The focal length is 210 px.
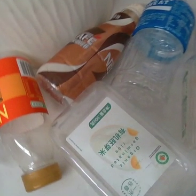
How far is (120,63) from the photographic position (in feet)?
0.82

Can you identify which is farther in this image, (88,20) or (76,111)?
(88,20)

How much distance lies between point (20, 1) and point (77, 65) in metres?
0.08

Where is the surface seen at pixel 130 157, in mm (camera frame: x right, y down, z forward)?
(30, 54, 190)

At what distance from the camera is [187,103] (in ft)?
0.77

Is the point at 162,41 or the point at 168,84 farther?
the point at 168,84

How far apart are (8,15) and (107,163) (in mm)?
166

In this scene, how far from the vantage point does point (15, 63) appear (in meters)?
0.24

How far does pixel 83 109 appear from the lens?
0.21 metres

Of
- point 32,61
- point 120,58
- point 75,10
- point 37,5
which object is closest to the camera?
point 37,5

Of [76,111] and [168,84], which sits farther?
[168,84]

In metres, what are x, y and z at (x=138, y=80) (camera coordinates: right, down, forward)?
(0.046, -0.020, 0.241)

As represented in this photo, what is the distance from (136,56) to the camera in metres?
0.24

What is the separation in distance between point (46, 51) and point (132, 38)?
0.350 ft

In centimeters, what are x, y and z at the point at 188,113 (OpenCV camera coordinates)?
(9.8, 1.7, 22.9)

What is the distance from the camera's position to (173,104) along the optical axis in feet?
0.83

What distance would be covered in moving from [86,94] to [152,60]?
0.08 metres

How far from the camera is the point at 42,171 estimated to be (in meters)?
0.21

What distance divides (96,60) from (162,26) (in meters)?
0.08

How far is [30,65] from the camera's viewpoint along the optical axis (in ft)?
0.85

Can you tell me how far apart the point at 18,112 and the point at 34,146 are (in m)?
0.04

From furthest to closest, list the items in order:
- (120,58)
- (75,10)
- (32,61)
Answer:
(32,61)
(120,58)
(75,10)

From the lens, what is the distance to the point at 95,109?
209mm
